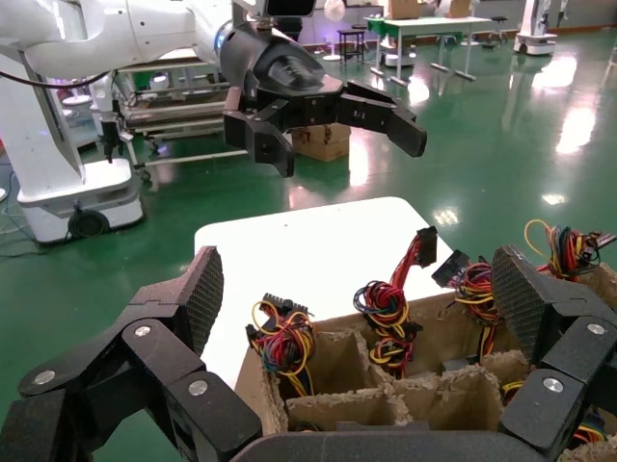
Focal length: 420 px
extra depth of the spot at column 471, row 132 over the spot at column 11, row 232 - 2.2 ft
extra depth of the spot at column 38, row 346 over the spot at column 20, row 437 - 5.2 ft
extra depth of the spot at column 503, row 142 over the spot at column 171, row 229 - 2.0 ft
